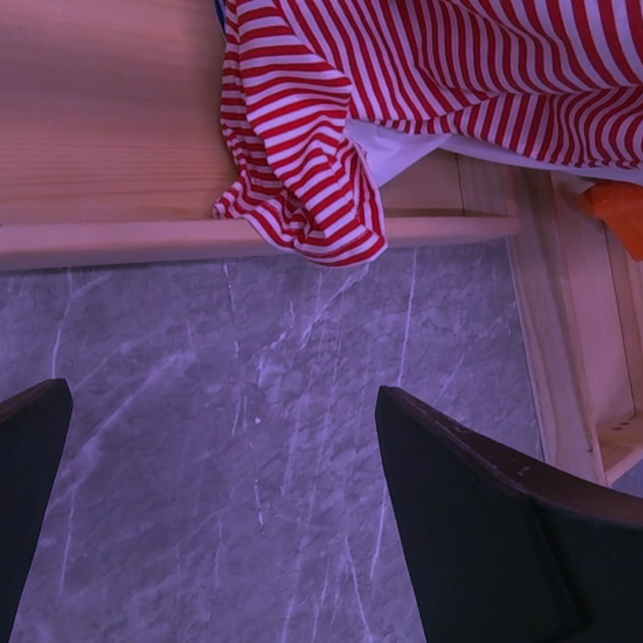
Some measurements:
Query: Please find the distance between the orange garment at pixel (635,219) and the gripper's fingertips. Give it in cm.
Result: 40.9
